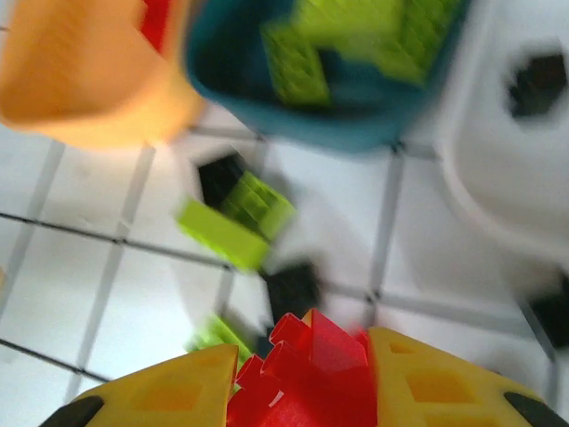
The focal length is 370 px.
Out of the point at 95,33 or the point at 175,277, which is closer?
the point at 175,277

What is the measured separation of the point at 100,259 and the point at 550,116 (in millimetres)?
332

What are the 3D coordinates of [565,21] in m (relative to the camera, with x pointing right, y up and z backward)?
(0.181, 0.123, -0.235)

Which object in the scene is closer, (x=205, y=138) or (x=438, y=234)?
(x=438, y=234)

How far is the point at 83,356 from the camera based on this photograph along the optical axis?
0.899 feet

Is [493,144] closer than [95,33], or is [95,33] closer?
[493,144]

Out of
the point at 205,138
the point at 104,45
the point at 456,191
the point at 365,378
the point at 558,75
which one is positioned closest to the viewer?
the point at 365,378

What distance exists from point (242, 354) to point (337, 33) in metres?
0.217

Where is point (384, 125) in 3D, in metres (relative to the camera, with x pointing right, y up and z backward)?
(0.051, 0.045, -0.186)

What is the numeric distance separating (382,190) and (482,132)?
72 millimetres

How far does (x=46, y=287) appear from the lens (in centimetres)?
30.0

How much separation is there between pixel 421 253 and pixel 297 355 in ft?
0.540

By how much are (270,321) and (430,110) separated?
178 mm

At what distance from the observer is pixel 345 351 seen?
9.1 cm

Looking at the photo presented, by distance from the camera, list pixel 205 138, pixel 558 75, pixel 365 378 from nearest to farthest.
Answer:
1. pixel 365 378
2. pixel 558 75
3. pixel 205 138

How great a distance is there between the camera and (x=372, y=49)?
248 millimetres

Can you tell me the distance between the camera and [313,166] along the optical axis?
0.262 m

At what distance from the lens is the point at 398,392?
0.204 feet

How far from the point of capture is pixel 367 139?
0.681ft

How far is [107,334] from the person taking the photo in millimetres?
273

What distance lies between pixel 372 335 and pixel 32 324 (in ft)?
1.026

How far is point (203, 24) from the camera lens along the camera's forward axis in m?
0.246

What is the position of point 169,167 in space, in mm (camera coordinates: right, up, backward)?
(-92, 37, -297)
